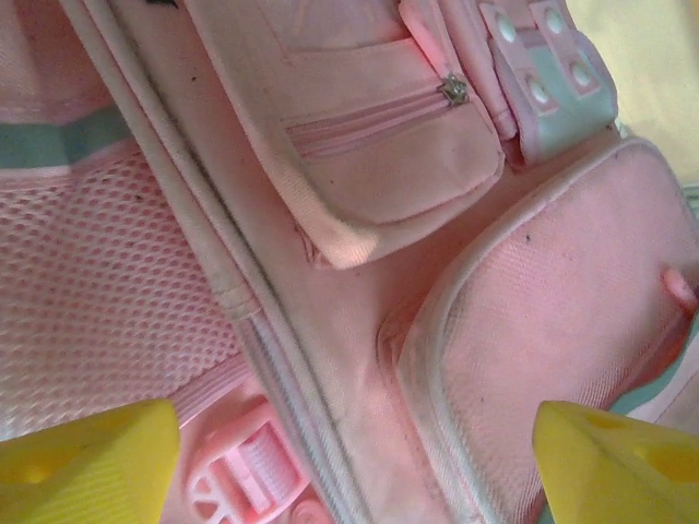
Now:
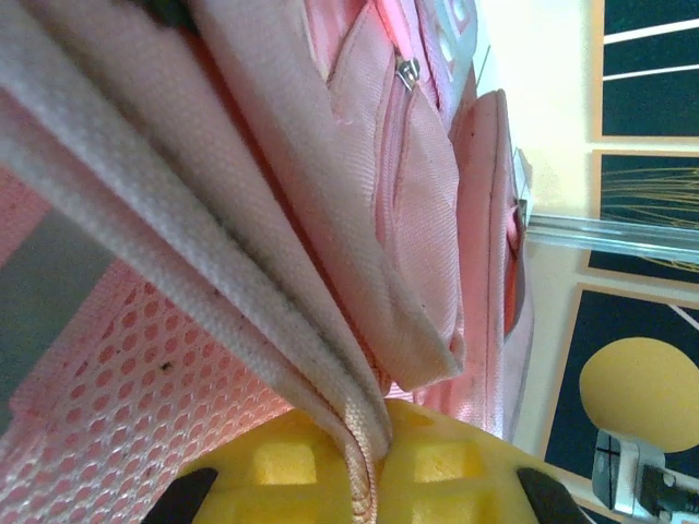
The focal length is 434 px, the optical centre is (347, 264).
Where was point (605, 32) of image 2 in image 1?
out of view
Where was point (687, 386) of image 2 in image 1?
out of view
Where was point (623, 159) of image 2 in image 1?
out of view
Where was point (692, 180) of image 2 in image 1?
out of view
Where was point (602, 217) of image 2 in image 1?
out of view
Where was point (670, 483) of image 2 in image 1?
out of view
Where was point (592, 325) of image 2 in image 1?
out of view
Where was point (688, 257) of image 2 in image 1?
out of view
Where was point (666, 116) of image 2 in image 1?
out of view
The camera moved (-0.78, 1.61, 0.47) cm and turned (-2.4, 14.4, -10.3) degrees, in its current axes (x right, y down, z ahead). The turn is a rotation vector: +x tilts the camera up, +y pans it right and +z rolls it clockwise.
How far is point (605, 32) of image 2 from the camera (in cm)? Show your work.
In image 1: out of view, so can't triangulate
Depth: about 41.7 cm
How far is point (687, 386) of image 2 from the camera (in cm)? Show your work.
In image 1: out of view, so can't triangulate
Depth: about 66.8 cm
